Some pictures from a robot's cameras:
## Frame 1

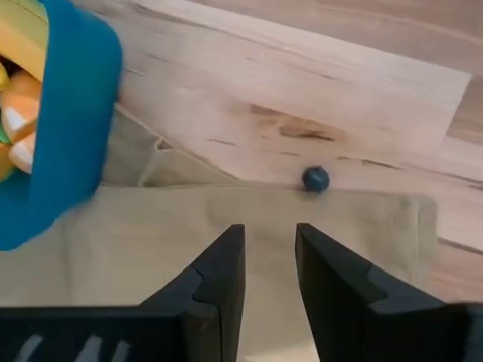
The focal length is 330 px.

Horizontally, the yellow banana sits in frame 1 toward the left.
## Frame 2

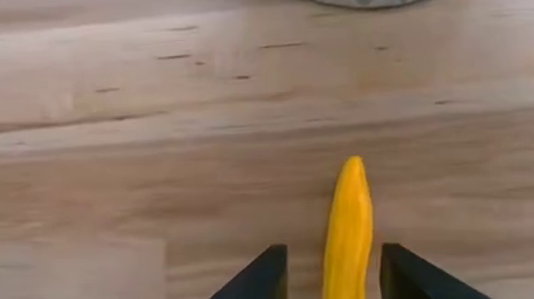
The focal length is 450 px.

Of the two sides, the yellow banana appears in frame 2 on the right.
